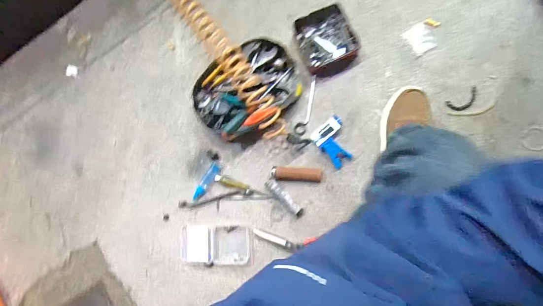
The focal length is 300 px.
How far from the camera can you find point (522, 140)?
0.75 meters

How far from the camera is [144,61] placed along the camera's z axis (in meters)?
0.96

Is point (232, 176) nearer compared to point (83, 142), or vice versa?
point (232, 176)

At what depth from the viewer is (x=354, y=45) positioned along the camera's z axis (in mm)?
815

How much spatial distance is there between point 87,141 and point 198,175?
0.40 meters

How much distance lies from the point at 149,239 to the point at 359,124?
2.290 ft

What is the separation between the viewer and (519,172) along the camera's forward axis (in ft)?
0.71

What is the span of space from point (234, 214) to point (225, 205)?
0.117 feet

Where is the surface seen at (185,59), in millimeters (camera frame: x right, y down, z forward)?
(-266, -289, 924)

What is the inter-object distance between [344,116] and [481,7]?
1.484 feet

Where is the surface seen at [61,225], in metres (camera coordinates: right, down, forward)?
(-0.660, 0.228, 0.937)

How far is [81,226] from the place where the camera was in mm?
928

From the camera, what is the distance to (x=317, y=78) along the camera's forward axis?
0.84m

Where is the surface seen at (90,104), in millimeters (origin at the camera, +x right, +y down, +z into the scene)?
(-595, -160, 980)

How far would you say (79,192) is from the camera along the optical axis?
37.49 inches

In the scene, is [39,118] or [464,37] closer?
[464,37]

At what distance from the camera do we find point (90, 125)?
971mm

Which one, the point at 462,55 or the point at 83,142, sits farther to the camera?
the point at 83,142

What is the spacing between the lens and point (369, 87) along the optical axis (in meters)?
0.83

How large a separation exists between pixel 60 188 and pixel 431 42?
1.20m

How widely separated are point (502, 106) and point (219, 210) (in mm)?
800
